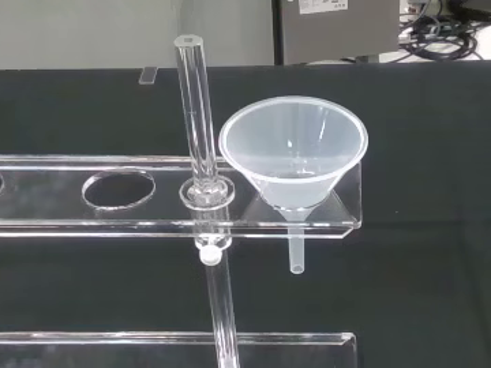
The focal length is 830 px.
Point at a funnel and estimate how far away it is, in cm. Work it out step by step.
Location: (295, 164)
Edge pixels: (259, 198), (367, 133)
Apparent size = √((367 − 259)² + (198 − 133)²) = 126 px
Actual size ≈ 7.6 cm
Depth = focal length × actual size / apparent size = 830 × 7.6 / 126 = 50.1 cm
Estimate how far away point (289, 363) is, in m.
0.663
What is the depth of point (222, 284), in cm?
57.8
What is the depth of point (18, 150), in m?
0.900
